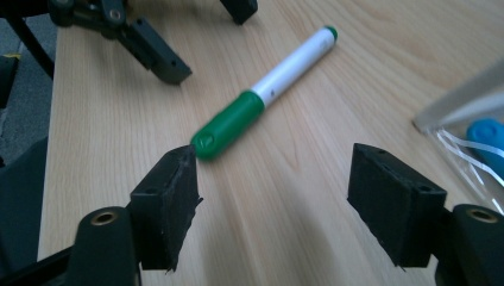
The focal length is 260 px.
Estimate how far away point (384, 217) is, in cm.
7.7
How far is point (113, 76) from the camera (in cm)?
17.3
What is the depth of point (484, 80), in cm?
11.0
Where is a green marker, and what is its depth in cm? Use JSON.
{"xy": [221, 131], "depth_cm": 13.0}
